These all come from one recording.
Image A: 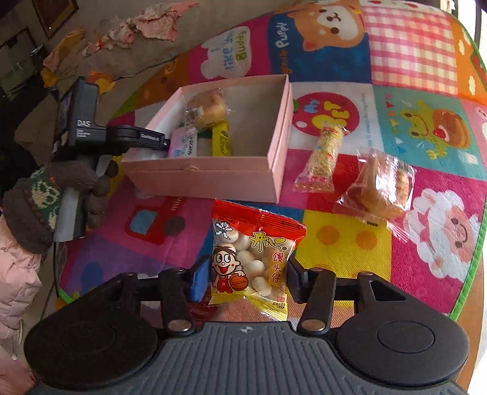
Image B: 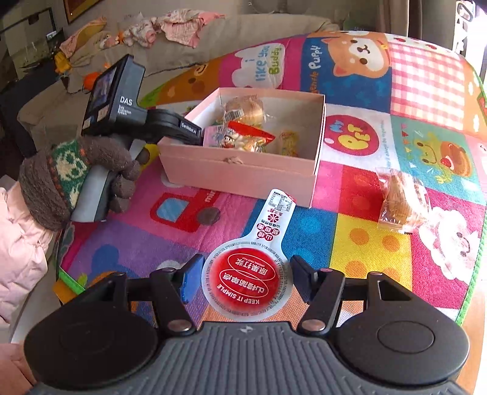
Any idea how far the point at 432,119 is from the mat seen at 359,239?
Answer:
around 368 mm
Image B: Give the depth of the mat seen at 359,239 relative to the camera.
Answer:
around 228 mm
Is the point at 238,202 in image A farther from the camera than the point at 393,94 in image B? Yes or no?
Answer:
no
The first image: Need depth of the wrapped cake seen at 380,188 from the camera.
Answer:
around 191 mm
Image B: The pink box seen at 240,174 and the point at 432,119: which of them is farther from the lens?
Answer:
the point at 432,119
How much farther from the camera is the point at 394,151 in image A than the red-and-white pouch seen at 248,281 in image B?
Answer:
143 mm
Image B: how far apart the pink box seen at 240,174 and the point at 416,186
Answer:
around 222 mm
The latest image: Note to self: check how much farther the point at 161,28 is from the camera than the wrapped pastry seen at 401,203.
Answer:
around 676 mm
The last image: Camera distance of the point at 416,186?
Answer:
around 226 mm
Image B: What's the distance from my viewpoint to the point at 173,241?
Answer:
around 246 mm
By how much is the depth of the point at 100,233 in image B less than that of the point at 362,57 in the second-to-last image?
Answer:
52 mm
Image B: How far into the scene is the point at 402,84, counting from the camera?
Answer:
around 337 mm
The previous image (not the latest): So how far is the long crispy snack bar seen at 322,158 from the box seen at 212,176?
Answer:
around 126 mm
